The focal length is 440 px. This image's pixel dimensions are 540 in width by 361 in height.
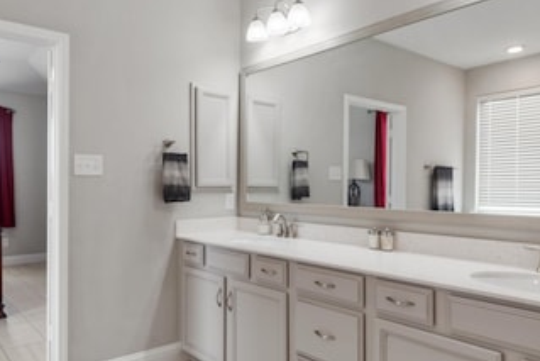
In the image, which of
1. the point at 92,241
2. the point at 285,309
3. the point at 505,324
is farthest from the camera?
the point at 92,241

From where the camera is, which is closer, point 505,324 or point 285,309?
point 505,324

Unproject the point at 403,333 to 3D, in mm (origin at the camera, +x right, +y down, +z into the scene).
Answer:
(496, 573, 1679)

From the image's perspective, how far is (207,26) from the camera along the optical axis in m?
3.09

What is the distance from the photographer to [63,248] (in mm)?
2418

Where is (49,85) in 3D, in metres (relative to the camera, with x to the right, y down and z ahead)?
(-1.31, -0.56, 2.50)

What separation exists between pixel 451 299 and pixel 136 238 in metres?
1.90

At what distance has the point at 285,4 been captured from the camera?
9.61 ft

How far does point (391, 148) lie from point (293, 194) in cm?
78

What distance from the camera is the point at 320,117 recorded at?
277 cm

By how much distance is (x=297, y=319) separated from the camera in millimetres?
2092

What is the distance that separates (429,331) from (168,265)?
1.80 m

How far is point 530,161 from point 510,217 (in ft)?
0.80

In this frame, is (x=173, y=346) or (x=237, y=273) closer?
(x=237, y=273)

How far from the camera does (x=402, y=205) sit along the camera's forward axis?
7.54 feet

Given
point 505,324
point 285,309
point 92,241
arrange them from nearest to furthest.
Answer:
point 505,324 < point 285,309 < point 92,241

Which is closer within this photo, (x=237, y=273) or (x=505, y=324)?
(x=505, y=324)

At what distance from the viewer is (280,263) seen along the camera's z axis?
7.15 ft

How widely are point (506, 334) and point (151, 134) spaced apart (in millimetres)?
2198

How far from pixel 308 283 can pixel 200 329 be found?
103 cm

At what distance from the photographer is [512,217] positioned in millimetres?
1909

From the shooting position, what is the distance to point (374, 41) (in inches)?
95.8

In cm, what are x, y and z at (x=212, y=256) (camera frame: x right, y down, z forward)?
(-36, 46, 261)
